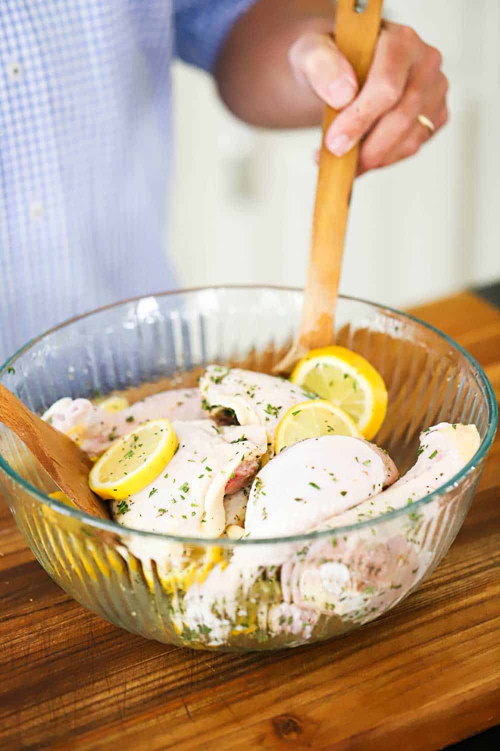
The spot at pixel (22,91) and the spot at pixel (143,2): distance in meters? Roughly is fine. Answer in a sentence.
The spot at pixel (22,91) and the spot at pixel (143,2) sit about 0.12 metres from each other.
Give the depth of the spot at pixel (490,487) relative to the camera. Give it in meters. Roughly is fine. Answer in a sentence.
The camera sees the spot at pixel (490,487) at a depth of 0.67 metres.
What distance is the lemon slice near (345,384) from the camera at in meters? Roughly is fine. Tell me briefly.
The depth of the lemon slice near (345,384) is 0.68 metres.
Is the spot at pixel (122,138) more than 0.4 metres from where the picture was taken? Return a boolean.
true
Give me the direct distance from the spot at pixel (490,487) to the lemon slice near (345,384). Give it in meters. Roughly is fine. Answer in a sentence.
The 3D distance between the spot at pixel (490,487) and the lemon slice near (345,384) comes to 0.10 metres.
